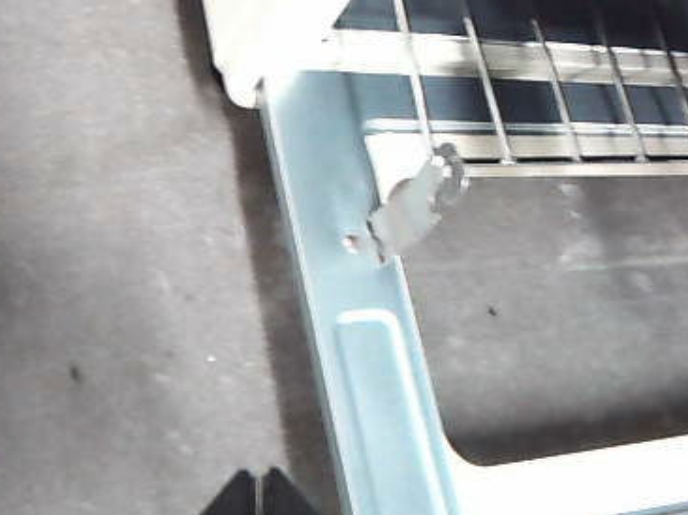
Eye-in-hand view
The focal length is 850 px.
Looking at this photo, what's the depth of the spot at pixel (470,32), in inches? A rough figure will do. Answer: 12 inches.
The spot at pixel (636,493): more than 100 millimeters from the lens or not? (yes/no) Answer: Yes.
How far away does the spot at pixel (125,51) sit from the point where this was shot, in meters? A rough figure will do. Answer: 0.29 meters.
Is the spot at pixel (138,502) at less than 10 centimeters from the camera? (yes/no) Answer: No.
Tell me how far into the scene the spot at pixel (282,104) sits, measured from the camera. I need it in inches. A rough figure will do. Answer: 10 inches.
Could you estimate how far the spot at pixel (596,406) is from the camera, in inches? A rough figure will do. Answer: 12 inches.
